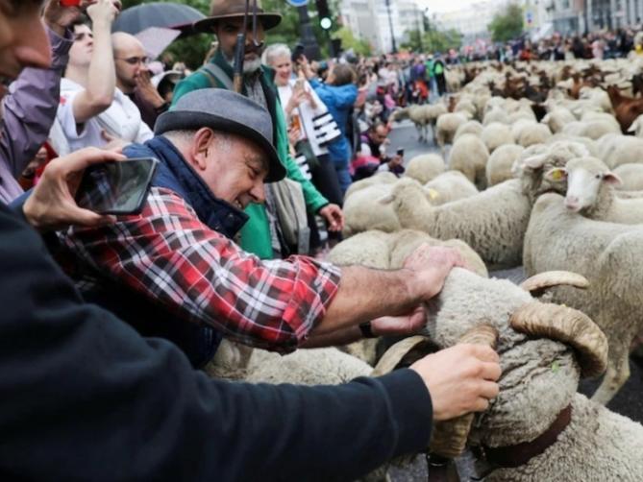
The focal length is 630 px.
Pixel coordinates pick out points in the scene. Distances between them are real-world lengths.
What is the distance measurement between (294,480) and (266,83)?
8.07 feet

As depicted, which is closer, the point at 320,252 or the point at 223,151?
the point at 223,151

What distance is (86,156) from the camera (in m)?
1.33

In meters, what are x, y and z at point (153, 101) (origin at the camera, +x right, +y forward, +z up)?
(-1.11, 4.14, 0.92)

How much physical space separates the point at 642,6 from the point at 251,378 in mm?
65822

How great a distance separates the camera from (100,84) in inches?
100

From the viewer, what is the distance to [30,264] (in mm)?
737

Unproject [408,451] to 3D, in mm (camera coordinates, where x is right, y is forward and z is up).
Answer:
(141, 1019, -344)

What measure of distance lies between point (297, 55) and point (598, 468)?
7301 millimetres

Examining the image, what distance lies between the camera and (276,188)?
3.17 m

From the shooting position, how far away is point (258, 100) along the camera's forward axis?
9.84 feet

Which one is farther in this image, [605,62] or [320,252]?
[605,62]

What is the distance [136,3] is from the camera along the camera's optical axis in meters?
18.8

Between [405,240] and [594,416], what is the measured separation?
2.59 m

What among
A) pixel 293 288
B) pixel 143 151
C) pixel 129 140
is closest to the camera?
pixel 293 288

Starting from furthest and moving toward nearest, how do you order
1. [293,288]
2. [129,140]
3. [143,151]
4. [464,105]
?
[464,105] → [129,140] → [143,151] → [293,288]

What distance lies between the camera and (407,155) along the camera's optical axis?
13199 millimetres

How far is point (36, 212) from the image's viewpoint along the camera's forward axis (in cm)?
135

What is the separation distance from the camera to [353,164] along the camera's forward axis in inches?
314

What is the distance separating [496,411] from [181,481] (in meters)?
0.91

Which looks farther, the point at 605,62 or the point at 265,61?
the point at 605,62

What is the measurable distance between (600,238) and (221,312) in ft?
9.16

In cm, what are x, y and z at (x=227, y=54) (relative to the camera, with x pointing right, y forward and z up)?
(-46, 309, 92)
